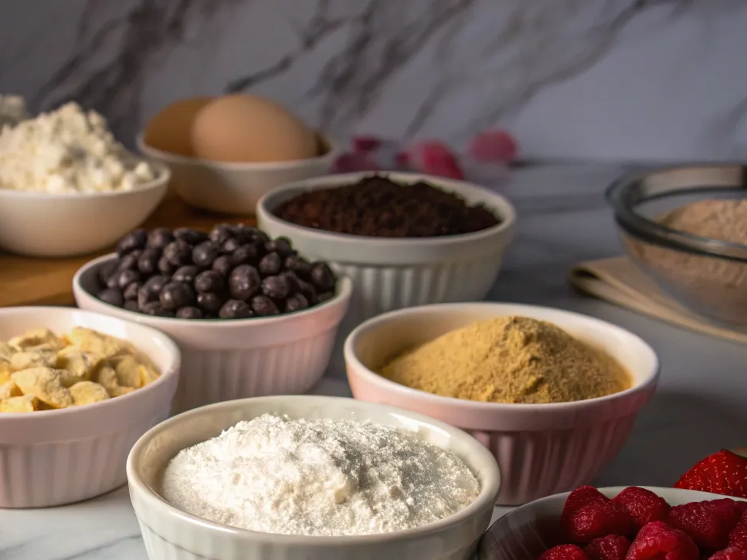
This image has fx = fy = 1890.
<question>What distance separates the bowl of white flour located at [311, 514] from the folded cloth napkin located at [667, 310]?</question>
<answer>Approximately 14.4 inches.</answer>
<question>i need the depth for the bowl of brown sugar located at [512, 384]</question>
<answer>Around 26.9 inches.</answer>
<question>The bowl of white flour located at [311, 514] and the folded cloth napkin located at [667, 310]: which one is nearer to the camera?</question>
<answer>The bowl of white flour is closer.</answer>
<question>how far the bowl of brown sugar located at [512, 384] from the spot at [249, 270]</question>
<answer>It's about 4.9 inches.</answer>
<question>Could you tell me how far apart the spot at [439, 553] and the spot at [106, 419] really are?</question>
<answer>Close to 5.6 inches.</answer>
